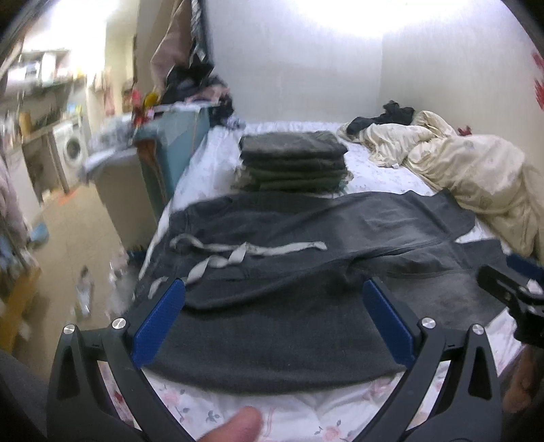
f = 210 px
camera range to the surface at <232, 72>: 1.311 metres
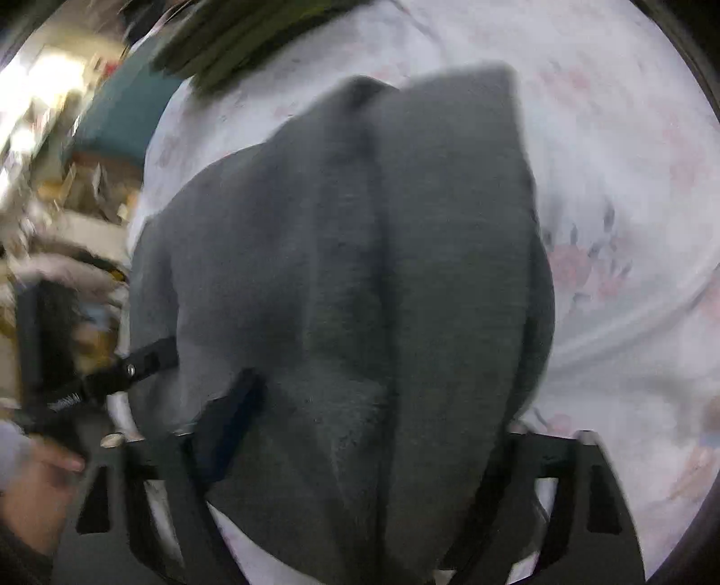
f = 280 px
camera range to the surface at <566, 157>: 0.092 metres
